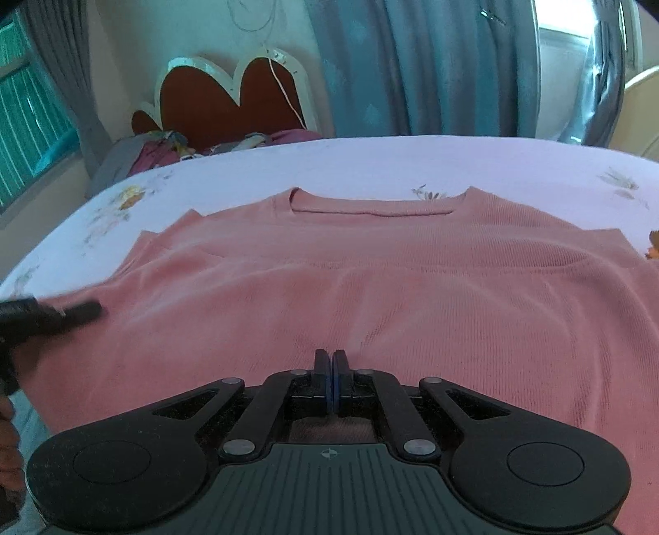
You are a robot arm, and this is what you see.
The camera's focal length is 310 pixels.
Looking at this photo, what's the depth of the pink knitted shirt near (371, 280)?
about 0.202 m

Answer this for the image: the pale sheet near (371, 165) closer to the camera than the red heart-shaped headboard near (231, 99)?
yep

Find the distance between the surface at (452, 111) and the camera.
about 0.974 m

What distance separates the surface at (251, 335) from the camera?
about 0.189 m

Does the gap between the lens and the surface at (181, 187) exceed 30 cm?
yep

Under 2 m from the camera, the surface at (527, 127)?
yep

